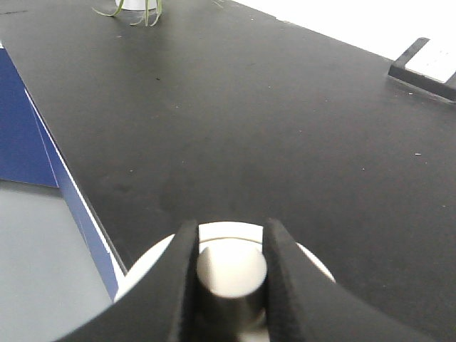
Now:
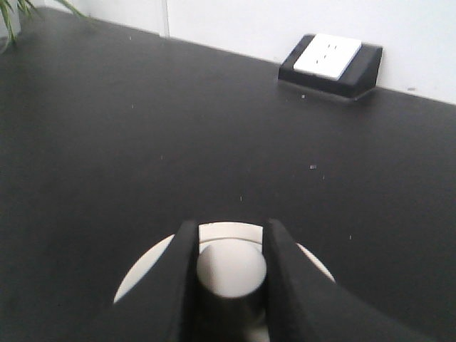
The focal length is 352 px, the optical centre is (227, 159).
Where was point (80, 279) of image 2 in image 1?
[266, 200]
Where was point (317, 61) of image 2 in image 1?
[427, 64]
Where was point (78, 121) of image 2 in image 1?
[232, 94]
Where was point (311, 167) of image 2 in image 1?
[417, 153]
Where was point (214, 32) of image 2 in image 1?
[330, 22]
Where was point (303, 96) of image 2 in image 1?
[410, 93]
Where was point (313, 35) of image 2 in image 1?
[426, 40]
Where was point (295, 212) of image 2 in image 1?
[403, 184]
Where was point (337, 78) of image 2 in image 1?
[443, 82]
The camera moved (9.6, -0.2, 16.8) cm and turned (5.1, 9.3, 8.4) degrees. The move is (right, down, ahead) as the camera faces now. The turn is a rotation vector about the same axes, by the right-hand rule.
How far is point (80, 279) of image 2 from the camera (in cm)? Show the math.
Same point in image 1: (266, 200)
Lens distortion: small
Corrected for the turn = (266, 200) rotated by (-5.1, -9.3, -8.4) degrees = (217, 230)
Disparity in x = 217 - 80 = 137 px
Pixels from centre = 217 - 227 = -10 px
Depth = (focal length * move right - pixels from centre * move ahead) / disparity = (352 * 9.6 - (-10) * 16.8) / 137 = (3379.2 - (-168)) / 137 = 3547.2 / 137 = 25.9 cm
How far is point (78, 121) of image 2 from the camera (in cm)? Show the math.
Same point in image 1: (232, 94)
Lens distortion: small
Corrected for the turn = (232, 94) rotated by (-5.1, -9.3, -8.4) degrees = (168, 129)
Disparity in x = 168 - 78 = 90 px
Pixels from centre = 168 - 227 = -59 px
Depth = (focal length * move right - pixels from centre * move ahead) / disparity = (352 * 9.6 - (-59) * 16.8) / 90 = (3379.2 - (-991.2)) / 90 = 4370.4 / 90 = 48.6 cm
